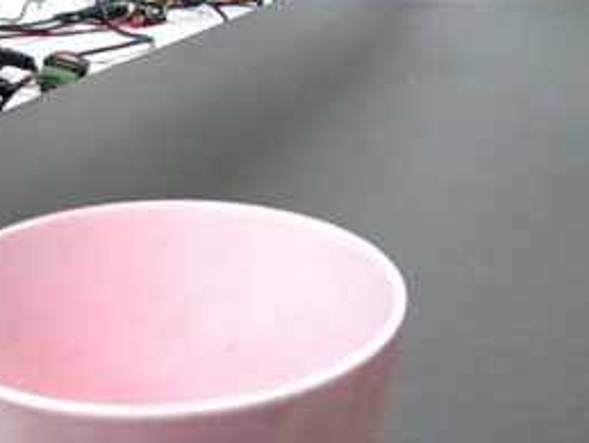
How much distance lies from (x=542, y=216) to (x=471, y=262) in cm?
7.2

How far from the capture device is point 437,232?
1.283ft

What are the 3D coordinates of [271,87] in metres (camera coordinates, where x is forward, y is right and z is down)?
(0.673, -0.018, -0.099)

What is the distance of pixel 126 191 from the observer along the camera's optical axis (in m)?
0.441

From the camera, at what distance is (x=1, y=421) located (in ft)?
0.347

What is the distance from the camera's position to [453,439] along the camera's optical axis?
0.241m

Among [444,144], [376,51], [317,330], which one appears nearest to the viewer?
[317,330]

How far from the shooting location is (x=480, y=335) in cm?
30.2

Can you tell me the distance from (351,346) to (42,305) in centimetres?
5.6

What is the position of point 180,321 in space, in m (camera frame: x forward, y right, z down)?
(0.171, -0.022, 0.020)

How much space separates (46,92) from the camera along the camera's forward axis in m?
0.673

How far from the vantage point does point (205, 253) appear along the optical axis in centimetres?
16.9

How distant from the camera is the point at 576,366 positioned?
0.926 ft

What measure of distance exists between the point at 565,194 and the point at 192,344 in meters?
0.316

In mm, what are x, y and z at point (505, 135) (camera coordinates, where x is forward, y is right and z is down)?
(554, 129, -52)

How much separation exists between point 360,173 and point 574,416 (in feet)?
0.784

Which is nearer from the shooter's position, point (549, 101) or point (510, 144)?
point (510, 144)

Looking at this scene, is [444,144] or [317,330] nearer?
[317,330]

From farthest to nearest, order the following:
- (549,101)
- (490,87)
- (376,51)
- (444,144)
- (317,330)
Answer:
(376,51) > (490,87) > (549,101) > (444,144) > (317,330)

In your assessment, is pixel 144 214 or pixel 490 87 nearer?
pixel 144 214

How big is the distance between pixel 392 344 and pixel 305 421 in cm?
1.9

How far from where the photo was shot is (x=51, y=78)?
684 mm

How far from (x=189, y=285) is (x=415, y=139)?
1.270 feet
